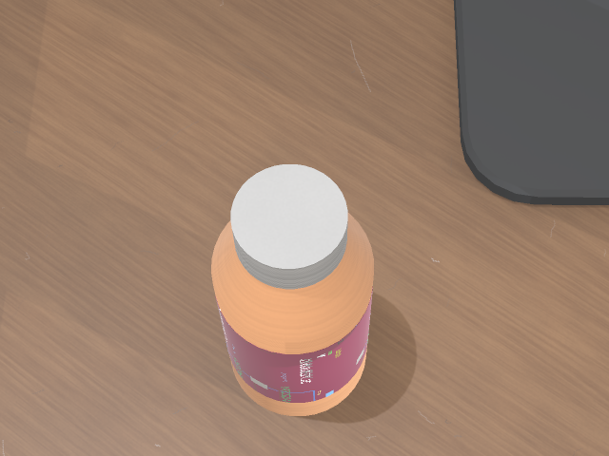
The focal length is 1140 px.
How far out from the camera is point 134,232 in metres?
0.402

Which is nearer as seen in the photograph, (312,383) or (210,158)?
(312,383)

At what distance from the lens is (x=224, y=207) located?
1.332ft

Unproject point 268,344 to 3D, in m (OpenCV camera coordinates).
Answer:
(-0.010, 0.032, 0.313)

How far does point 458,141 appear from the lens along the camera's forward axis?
416 millimetres

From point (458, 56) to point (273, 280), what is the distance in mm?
166

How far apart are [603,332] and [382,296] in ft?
0.247

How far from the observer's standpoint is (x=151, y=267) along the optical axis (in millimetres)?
396

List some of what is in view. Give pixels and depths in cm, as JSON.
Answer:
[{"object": "bottle", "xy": [294, 291], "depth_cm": 29.7}]

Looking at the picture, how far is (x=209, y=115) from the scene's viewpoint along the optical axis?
42.3 centimetres

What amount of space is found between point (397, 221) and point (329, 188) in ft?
0.369

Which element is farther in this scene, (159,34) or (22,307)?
(159,34)

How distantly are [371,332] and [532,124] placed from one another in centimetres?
9.6

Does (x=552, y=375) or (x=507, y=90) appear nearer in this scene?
(x=552, y=375)

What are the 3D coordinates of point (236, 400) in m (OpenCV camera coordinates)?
(-0.022, 0.057, 0.375)

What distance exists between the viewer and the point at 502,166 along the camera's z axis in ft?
1.311

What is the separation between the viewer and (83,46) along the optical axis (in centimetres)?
43.7

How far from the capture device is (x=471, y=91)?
414 mm
